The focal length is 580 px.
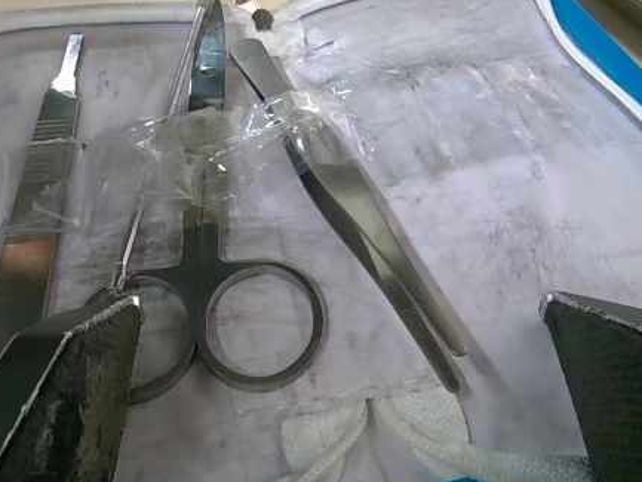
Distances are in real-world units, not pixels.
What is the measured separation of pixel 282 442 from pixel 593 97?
0.112m

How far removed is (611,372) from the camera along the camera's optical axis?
8.1cm

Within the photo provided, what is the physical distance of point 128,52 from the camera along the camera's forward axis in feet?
0.546

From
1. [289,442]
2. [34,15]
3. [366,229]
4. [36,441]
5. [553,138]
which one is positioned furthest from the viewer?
[34,15]

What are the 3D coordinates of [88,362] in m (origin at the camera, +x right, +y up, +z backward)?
(-0.030, -0.016, -0.073)

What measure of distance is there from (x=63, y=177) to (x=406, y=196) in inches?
2.99

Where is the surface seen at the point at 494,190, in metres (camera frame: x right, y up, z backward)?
(0.036, 0.010, -0.126)

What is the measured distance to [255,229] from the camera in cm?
11.5

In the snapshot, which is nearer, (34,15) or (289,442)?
(289,442)

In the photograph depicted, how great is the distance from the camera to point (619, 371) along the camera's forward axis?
0.079 metres

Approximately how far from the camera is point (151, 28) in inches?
6.92

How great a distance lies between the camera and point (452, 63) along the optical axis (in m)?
0.160

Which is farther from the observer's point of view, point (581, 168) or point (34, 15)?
point (34, 15)

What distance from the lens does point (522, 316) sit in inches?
4.07

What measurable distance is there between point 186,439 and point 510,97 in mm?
112

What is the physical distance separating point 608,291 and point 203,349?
0.242 ft

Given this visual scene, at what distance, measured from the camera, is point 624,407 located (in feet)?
0.254

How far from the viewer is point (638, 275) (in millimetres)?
109

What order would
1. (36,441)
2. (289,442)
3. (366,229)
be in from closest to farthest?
1. (36,441)
2. (289,442)
3. (366,229)

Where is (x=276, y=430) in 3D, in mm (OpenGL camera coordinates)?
(-7, -30, -89)

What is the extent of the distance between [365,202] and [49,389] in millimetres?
75

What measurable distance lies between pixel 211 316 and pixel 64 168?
54 mm

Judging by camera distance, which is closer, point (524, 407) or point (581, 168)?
point (524, 407)
